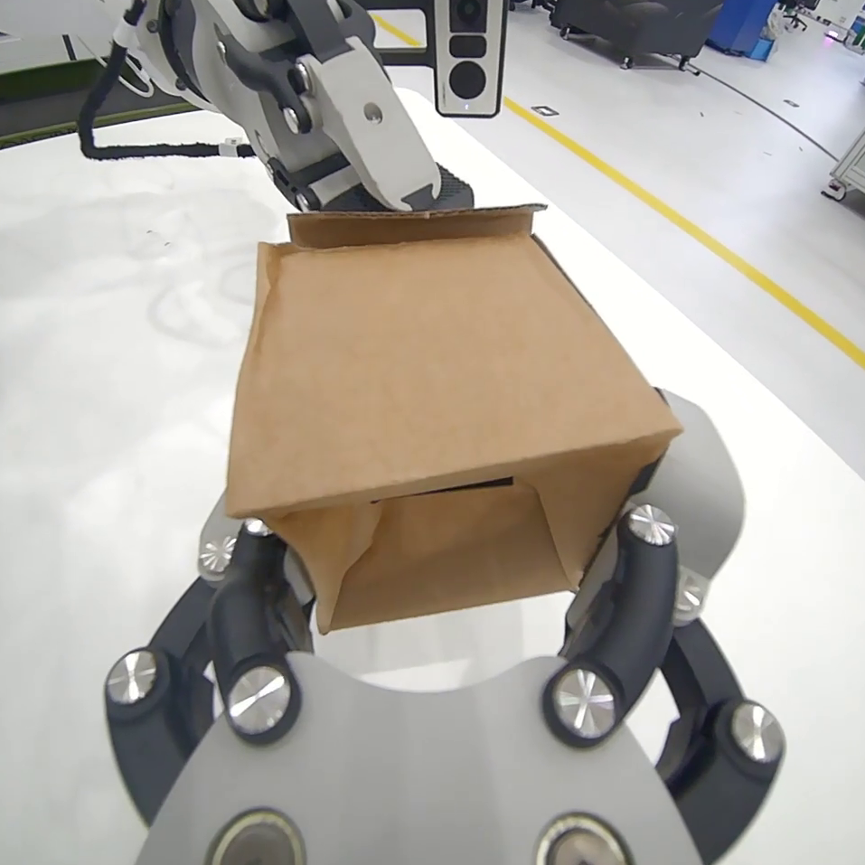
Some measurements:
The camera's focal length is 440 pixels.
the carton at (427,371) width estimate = 10 centimeters
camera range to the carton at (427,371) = 10 centimeters
